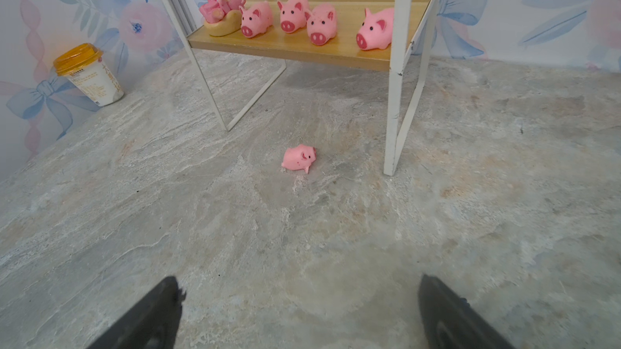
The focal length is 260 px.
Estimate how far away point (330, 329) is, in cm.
24.8
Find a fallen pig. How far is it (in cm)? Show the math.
Pixel: (299, 158)
Edge pixels: (284, 154), (313, 162)
Apparent size = √((313 - 284)² + (162 - 154)²) = 30 px
Real size ≈ 4.3 cm
Depth = focal length · real size / apparent size = 260 · 4.3 / 30 = 37.3 cm
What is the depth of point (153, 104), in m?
0.58
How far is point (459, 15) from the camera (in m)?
0.47
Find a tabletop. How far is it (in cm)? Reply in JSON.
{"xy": [516, 231], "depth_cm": 27.5}
